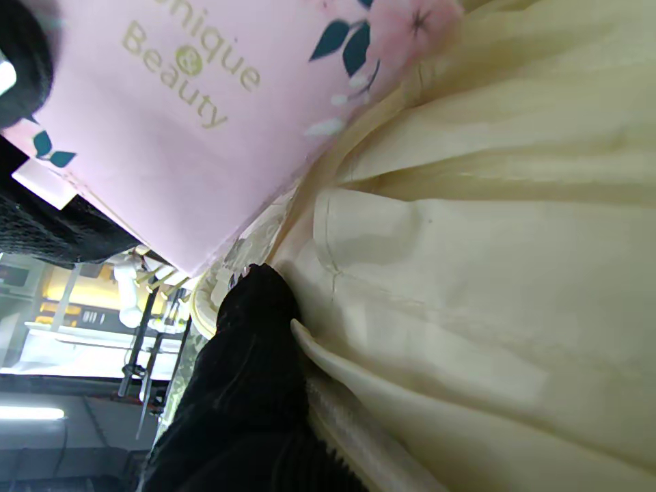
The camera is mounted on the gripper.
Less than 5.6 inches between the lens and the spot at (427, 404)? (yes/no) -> yes
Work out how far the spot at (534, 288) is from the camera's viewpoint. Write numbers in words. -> two inches
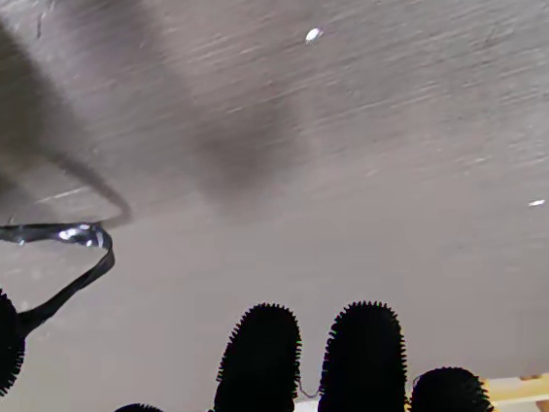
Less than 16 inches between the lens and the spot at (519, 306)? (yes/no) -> yes
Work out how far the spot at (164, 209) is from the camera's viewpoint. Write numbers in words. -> seven inches
